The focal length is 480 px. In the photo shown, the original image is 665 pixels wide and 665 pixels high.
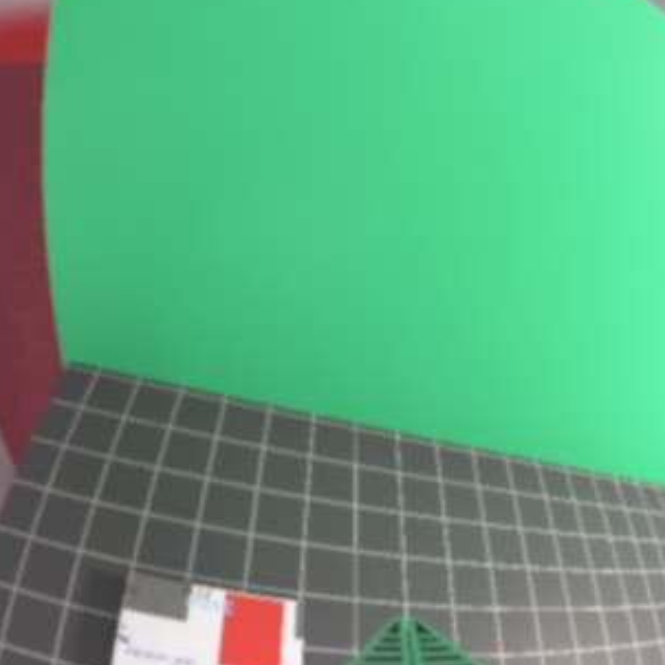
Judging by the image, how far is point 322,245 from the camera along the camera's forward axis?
428 mm

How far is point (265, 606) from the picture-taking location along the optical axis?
360mm

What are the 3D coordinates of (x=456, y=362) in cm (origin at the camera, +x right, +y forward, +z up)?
(13.5, 51.0, -3.1)

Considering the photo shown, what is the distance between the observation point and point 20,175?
6.478ft

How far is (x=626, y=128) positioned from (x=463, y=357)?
0.947ft

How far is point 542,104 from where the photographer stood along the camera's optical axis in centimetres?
32.7

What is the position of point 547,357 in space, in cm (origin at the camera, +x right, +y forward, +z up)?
(23.7, 49.7, -2.3)

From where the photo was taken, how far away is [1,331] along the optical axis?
1.280m

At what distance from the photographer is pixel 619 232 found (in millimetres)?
389

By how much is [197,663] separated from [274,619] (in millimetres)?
78

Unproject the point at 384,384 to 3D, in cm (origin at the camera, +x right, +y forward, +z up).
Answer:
(5.8, 53.8, -5.8)

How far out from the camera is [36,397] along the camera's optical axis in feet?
3.787

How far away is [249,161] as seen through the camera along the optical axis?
379 millimetres

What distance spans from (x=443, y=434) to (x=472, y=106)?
1.318 feet

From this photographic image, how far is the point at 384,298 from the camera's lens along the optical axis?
462 mm
